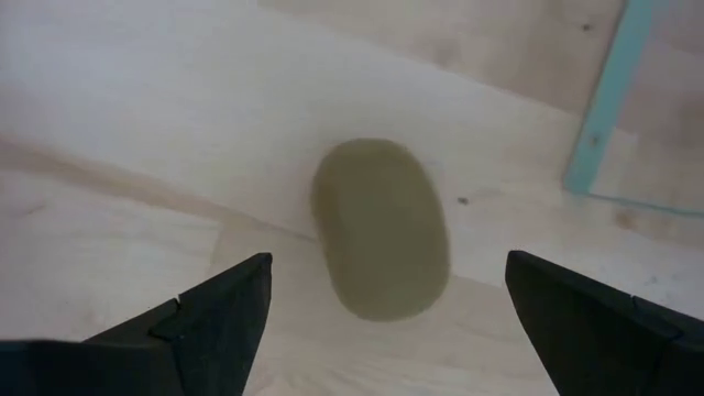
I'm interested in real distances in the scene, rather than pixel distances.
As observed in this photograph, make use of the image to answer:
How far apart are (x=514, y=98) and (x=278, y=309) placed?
151 millimetres

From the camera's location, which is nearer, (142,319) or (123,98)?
(142,319)

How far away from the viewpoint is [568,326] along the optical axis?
8.0 cm

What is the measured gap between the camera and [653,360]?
0.060 metres

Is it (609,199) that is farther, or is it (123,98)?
(609,199)

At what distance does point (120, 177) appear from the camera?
15.1 cm

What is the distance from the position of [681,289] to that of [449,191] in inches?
6.02

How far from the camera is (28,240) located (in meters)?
0.149

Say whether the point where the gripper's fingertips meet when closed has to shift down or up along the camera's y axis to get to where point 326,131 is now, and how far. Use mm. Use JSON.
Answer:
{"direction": "up", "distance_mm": 50}

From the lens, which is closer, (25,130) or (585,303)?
(585,303)

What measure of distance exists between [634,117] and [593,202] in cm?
4.8

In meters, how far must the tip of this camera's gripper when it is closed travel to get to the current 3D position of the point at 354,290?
0.066

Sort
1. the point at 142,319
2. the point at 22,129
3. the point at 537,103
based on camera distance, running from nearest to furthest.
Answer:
the point at 142,319 < the point at 22,129 < the point at 537,103

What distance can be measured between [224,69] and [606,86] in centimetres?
18.1

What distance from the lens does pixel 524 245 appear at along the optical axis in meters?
0.182

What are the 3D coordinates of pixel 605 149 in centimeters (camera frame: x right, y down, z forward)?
(12.8, -2.7, 18.0)

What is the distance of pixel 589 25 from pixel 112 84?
0.709 ft

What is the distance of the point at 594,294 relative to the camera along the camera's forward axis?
7.5cm

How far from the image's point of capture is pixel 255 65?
151mm

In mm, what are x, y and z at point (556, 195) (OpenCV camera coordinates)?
(103, -3, 180)

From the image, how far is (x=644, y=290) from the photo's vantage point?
0.197 meters

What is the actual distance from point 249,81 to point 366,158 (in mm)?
61

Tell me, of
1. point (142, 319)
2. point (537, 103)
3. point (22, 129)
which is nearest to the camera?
point (142, 319)

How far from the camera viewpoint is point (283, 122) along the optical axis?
15.6 centimetres

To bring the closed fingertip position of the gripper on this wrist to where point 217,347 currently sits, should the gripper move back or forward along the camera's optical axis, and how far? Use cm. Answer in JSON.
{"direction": "back", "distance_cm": 3.6}

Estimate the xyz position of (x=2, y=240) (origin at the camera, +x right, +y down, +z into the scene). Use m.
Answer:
(-0.148, 0.016, 0.148)

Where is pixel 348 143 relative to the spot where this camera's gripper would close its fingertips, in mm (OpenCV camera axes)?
(-13, -45, 52)
